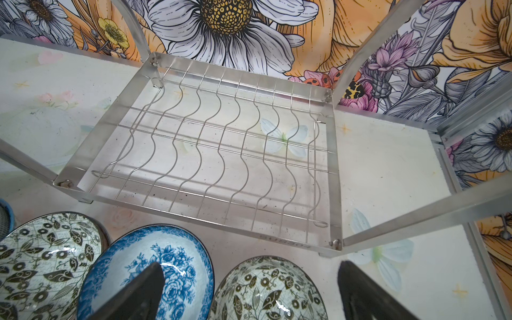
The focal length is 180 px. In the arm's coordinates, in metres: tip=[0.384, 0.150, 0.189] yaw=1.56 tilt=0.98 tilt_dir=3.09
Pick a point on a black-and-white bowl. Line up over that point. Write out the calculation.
Black-and-white bowl: pixel (266, 288)
Where the gripper would land: (241, 275)
Offset right in the picture ≈ 0.032 m
Offset up in the picture ≈ -0.014 m
Picture right, in the arm's axes = (cos(yaw), sin(yaw)) = (cos(1.56), sin(1.56)) = (0.011, 1.000)
Picture up, in the arm's axes = (-sin(yaw), cos(yaw)) = (-1.000, 0.011)
Move = offset right × picture right + offset up × picture up = 0.032 × (0.011, 1.000) + (-0.014) × (-1.000, 0.011) = (0.014, 0.032) m
Goal = tip + move = (0.384, 0.150) + (0.014, 0.032) = (0.398, 0.182) m
Length of the move = √(0.014² + 0.032²) = 0.035 m
Lined up before moving (within 0.02 m)? 0.035 ≥ 0.02, so no
